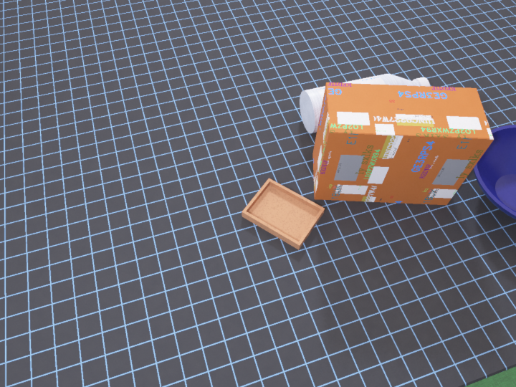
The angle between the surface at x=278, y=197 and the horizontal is 0°.
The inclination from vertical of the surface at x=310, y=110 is 2°.
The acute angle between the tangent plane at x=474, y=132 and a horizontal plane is 0°.
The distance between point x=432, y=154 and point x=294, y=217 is 177 millimeters.
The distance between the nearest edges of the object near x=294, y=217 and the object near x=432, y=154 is 11 millimeters.
